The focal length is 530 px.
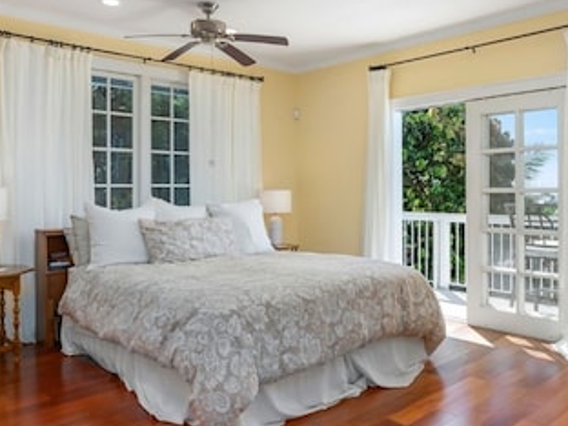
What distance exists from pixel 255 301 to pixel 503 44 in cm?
307

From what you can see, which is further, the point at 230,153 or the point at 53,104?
the point at 230,153

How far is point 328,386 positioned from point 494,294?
2.20 m

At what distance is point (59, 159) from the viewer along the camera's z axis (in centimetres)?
423

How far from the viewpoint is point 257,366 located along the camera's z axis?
2590 mm

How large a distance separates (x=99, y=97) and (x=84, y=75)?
0.29 m

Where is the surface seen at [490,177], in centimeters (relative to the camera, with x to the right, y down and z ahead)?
(174, -31, 451)

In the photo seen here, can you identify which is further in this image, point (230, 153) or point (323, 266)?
point (230, 153)

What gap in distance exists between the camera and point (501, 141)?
174 inches

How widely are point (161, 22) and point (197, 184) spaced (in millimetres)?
1496

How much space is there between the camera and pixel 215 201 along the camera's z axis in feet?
17.0

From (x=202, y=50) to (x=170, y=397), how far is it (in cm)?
336

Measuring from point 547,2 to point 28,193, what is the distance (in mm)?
4195

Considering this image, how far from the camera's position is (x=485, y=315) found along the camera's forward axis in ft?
15.2

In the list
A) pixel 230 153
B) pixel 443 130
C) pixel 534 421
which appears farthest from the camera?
pixel 443 130

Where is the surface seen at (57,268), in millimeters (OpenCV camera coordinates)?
(-1720, 415, 4044)

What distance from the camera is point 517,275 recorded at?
4.39 metres

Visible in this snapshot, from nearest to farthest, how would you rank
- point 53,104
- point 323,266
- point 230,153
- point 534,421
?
point 534,421 → point 323,266 → point 53,104 → point 230,153

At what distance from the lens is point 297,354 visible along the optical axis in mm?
2755

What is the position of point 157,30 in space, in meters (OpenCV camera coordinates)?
(-1.11, -1.60, 4.58)

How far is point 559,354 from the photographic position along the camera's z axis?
3890 mm

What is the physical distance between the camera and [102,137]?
4598 mm

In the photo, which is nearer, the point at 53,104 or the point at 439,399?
the point at 439,399
